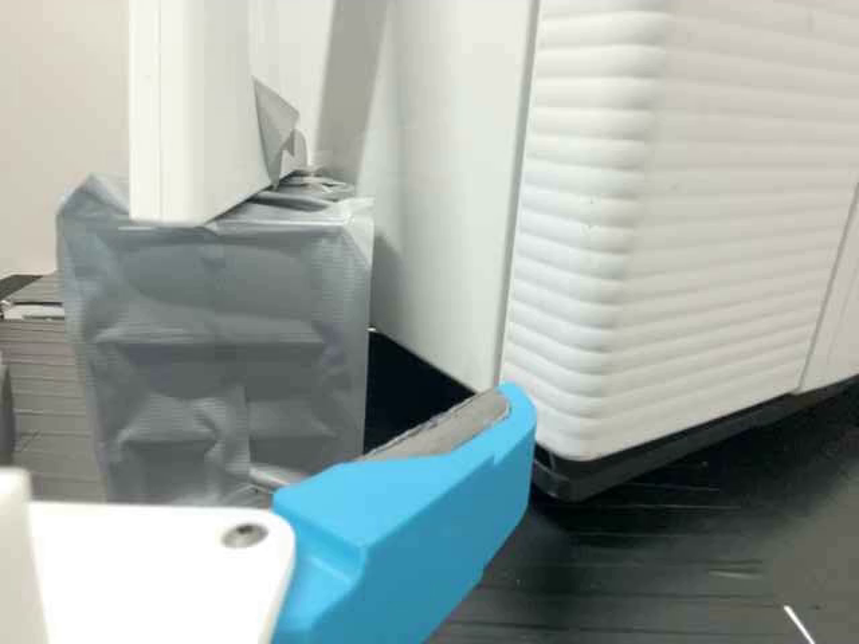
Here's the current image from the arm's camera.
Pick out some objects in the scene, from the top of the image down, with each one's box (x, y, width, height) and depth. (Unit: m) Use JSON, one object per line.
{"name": "white ribbed plastic cabinet", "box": [373, 0, 486, 460], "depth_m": 0.163}
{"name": "gray duct tape block", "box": [58, 177, 315, 326], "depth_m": 0.193}

